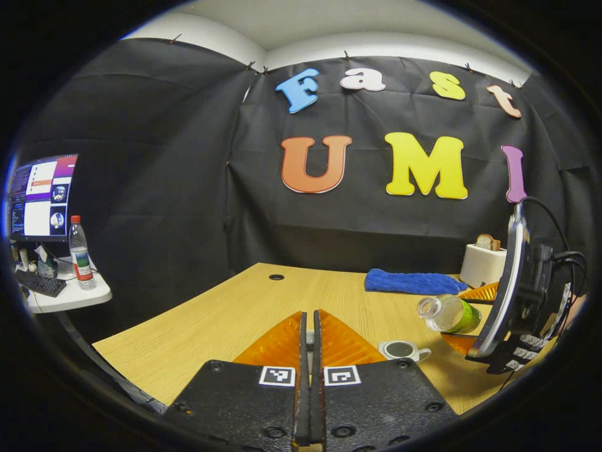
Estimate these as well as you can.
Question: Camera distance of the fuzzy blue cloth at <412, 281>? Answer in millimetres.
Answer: 588 millimetres.

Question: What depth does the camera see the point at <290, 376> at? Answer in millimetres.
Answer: 60 millimetres.

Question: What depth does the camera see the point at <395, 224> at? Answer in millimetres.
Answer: 716 millimetres.

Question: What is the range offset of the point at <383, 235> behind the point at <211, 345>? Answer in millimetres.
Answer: 457 millimetres.

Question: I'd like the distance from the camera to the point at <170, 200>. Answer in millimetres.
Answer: 719 millimetres.

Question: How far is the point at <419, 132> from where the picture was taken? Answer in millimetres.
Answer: 664 millimetres.

